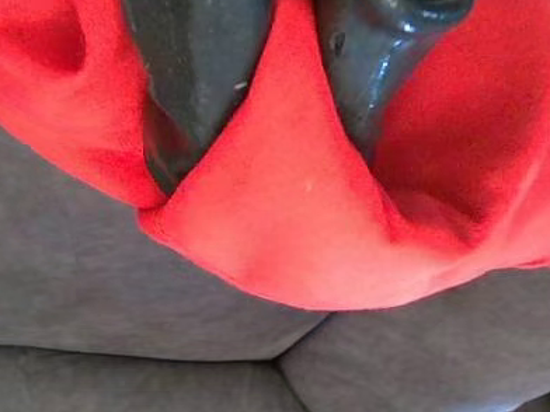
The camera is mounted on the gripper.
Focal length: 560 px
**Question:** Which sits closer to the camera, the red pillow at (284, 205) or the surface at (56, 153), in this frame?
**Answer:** the red pillow at (284, 205)

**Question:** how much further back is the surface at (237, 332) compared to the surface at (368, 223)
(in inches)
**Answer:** 23.8 inches

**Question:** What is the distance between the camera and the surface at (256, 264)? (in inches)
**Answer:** 3.1 inches

